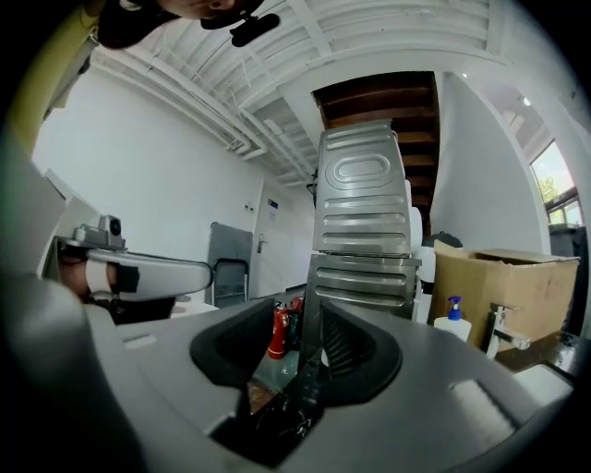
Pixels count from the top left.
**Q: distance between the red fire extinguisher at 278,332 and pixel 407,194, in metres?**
I'd say 1.192 m.

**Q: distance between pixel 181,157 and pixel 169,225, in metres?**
I'd say 0.795 m.

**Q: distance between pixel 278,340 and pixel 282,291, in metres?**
I'd say 2.002 m.

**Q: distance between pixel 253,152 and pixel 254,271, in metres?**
I'd say 1.854 m.

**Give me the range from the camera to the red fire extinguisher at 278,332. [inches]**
I'd estimate 35.6 in.

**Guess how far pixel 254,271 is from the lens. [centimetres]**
About 222.1 cm.

